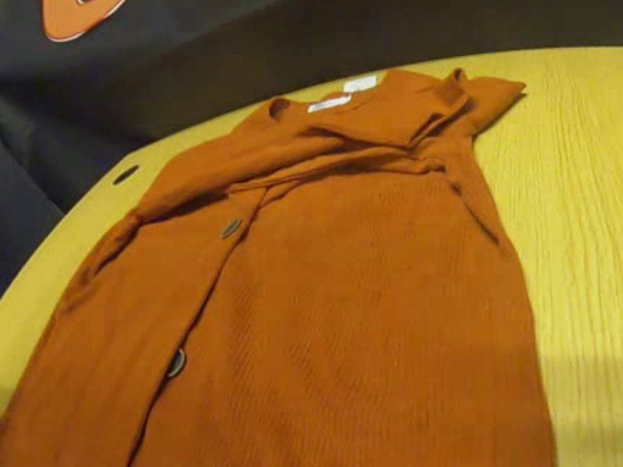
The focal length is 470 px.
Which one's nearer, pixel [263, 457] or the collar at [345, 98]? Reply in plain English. It's pixel [263, 457].
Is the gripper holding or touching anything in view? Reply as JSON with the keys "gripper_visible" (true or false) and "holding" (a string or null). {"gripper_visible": false, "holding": null}
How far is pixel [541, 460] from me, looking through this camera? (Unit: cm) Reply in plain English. That's 14 cm.
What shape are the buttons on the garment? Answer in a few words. Round and flat
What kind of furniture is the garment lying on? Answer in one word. Table
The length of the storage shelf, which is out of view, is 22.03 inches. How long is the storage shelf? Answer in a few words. 22.03 inches
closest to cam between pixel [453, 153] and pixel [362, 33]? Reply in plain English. Should be pixel [453, 153].
